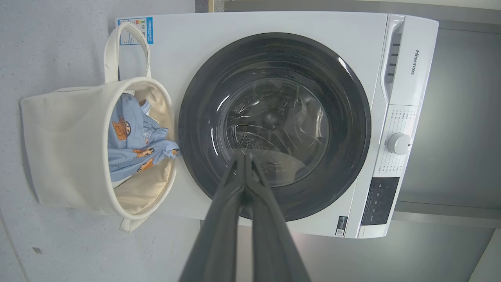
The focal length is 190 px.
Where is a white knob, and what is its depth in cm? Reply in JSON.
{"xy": [399, 141], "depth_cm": 46.9}
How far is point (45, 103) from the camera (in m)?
0.34
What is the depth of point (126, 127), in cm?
39.4
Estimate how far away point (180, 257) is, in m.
1.09
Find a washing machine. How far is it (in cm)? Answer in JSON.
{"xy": [294, 85], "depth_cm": 49.4}
